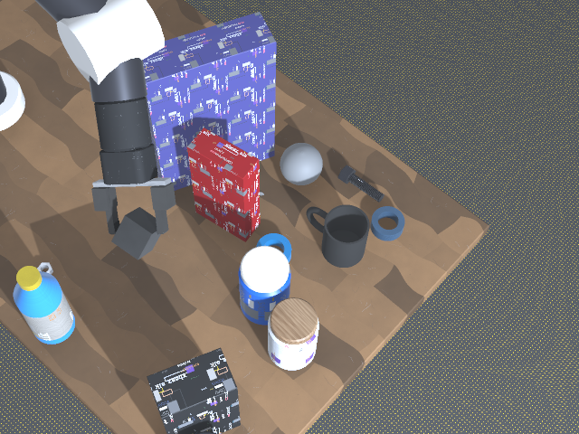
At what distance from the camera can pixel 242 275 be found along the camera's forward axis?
3.968ft

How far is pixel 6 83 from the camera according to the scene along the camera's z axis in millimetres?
1464

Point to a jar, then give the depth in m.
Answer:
(292, 334), 1.183 m

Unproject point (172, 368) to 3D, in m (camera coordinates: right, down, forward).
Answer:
(-0.144, 0.186, 1.103)

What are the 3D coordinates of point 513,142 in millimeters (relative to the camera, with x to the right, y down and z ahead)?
(634, -211, 2544)

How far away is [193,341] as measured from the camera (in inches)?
50.90

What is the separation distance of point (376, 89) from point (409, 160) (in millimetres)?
259

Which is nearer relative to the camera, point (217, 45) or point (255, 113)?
point (217, 45)

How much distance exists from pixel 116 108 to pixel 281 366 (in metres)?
0.465

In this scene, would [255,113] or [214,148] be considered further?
[255,113]

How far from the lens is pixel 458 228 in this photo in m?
1.394

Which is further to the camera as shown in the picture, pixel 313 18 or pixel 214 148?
pixel 313 18

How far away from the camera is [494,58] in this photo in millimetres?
2690

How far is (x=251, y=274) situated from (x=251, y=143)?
264 millimetres

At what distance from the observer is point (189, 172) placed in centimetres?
138.6

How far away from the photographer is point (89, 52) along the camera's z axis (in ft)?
3.131

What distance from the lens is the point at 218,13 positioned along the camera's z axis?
2.750 meters

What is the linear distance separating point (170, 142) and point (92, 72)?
32.5 cm
